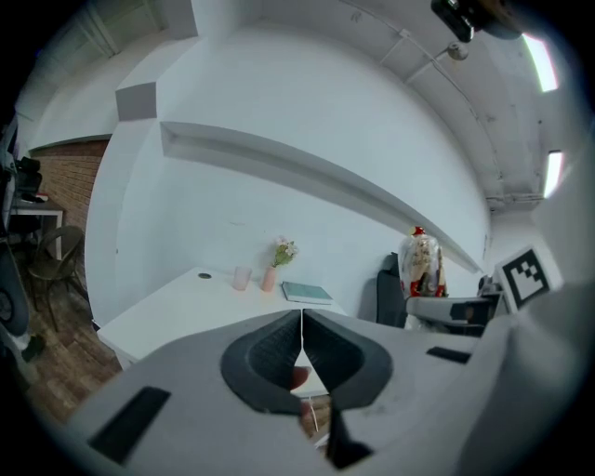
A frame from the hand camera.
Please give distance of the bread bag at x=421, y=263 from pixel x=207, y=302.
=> Approximately 597 mm
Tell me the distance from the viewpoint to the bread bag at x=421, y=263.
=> Approximately 154 mm
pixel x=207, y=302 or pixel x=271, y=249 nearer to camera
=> Pixel x=207, y=302
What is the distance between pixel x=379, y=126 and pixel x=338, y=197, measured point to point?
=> Approximately 583 mm
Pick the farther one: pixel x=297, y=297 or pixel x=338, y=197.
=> Pixel x=338, y=197
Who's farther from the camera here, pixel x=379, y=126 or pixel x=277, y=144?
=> Pixel x=379, y=126
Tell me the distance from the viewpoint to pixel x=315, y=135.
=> Approximately 627 mm
